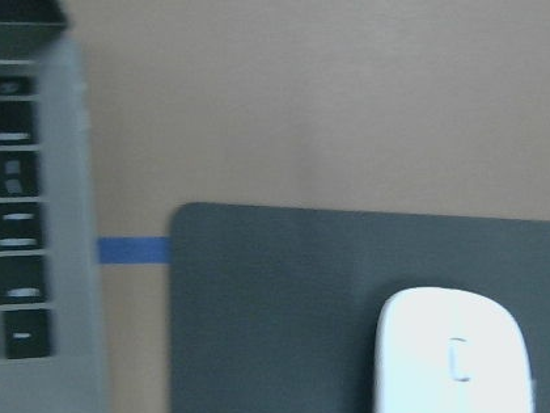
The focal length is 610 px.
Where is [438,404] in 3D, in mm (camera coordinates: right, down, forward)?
(66, 81, 240)

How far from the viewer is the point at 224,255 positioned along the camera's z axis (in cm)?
24.7

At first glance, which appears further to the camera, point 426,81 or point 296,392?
point 426,81

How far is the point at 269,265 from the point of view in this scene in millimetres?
249

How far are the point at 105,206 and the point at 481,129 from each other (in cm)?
16.3

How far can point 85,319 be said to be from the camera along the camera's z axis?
0.775 feet

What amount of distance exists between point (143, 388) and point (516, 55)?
0.215m

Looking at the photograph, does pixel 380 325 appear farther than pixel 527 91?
No

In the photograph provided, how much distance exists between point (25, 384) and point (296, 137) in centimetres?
14.2

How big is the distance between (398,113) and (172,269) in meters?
0.116

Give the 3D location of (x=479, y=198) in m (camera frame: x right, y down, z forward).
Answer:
(0.091, -0.004, 0.264)

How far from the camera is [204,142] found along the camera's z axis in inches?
9.88

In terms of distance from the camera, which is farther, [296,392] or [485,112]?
[485,112]

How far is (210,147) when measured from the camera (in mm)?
251

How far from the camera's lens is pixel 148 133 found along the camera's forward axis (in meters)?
0.249

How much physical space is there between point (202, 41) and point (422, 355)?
0.157 m

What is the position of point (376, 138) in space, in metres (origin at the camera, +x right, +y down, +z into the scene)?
(0.044, -0.029, 0.261)

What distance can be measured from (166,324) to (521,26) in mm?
203

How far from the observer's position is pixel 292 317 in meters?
0.248

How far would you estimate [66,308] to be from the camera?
236mm

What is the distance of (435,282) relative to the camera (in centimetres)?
25.7
